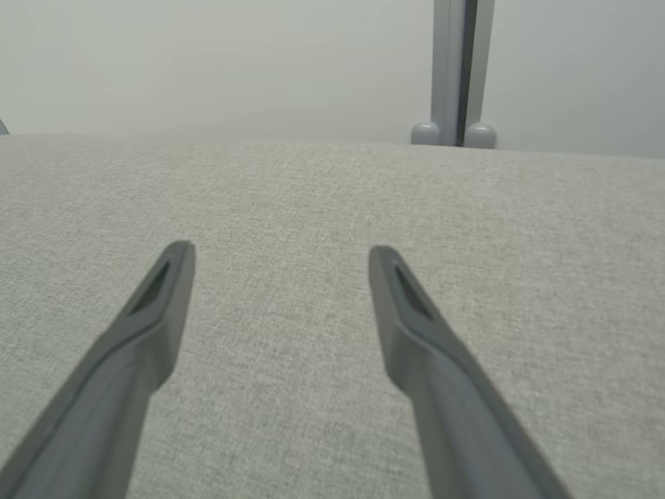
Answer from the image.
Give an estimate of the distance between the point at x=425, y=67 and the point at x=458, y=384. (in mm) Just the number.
572
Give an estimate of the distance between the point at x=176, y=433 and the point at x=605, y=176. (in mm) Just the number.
293
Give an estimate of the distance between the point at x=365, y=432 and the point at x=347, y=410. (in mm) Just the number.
11
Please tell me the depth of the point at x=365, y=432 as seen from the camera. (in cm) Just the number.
16.8
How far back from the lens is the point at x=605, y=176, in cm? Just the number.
29.7
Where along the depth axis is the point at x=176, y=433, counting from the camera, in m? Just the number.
0.173
